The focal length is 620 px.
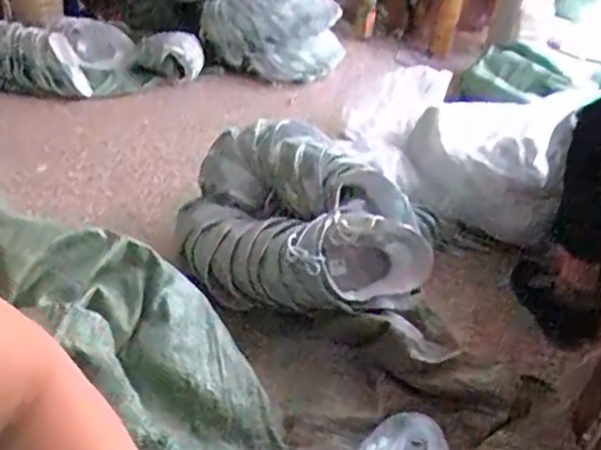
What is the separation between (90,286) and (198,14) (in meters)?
1.317

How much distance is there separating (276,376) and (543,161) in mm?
704

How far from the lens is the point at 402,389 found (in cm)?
104.9

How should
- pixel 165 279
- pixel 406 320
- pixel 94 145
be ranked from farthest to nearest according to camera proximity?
pixel 94 145
pixel 406 320
pixel 165 279

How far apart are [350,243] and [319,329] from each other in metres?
0.158

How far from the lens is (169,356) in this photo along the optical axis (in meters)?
0.841

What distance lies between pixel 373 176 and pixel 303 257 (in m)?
0.216

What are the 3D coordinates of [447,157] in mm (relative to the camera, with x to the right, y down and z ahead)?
(340, -158, 1445)

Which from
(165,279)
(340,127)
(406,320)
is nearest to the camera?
(165,279)

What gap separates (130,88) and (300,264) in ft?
3.676

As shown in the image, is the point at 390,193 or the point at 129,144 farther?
the point at 129,144

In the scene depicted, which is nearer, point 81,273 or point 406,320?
point 81,273

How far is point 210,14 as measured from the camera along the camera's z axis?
192.0cm

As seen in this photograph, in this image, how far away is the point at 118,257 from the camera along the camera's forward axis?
836 millimetres

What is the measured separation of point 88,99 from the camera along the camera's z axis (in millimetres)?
1731

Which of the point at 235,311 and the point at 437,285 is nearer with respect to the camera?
the point at 235,311

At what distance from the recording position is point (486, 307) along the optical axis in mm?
1374

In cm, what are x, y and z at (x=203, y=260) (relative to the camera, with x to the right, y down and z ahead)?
(-18.0, 6.6, 116.4)

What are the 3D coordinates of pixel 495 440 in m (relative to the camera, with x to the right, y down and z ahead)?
(0.293, 0.323, 0.935)

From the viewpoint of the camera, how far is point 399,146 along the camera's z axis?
5.396ft

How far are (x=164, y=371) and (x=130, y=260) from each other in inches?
6.20

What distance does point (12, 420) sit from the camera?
0.280 metres

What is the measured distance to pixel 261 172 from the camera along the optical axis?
1.168 m
